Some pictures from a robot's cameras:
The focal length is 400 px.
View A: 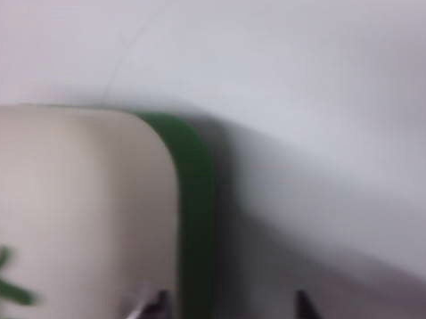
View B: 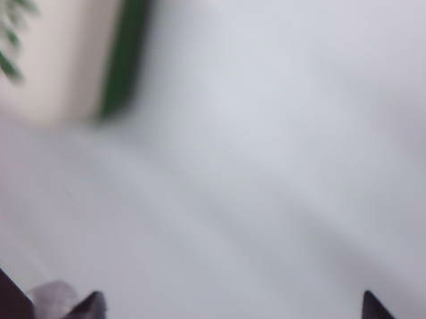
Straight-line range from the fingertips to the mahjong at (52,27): 16cm.
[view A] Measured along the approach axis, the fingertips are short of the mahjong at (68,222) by 1cm.
